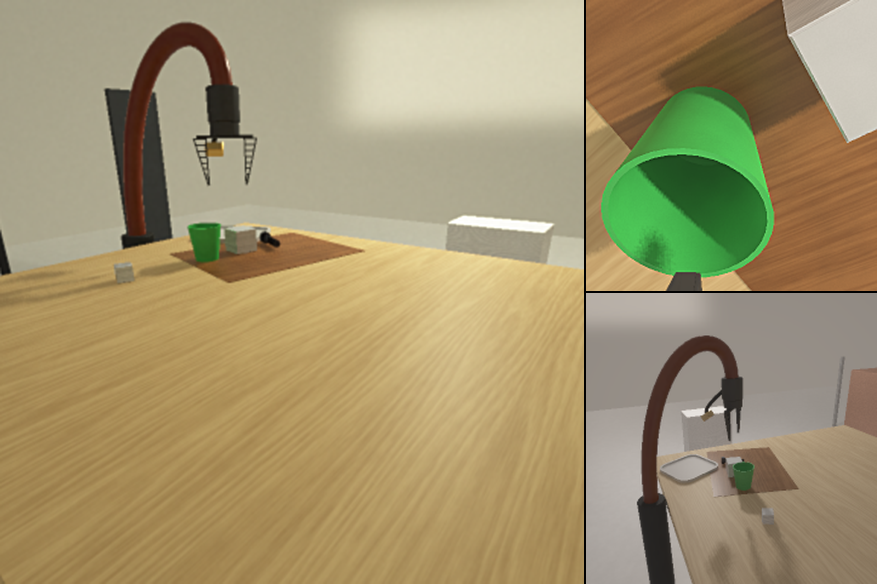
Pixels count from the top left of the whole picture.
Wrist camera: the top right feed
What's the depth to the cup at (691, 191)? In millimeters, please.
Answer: 266mm.
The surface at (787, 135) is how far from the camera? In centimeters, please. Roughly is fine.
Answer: 27cm.
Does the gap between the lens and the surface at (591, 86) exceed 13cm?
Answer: Yes.
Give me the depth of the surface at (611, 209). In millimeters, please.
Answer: 209mm.
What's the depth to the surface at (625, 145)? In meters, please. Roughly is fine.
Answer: 0.29m.
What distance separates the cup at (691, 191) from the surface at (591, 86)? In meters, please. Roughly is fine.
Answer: 0.08m.
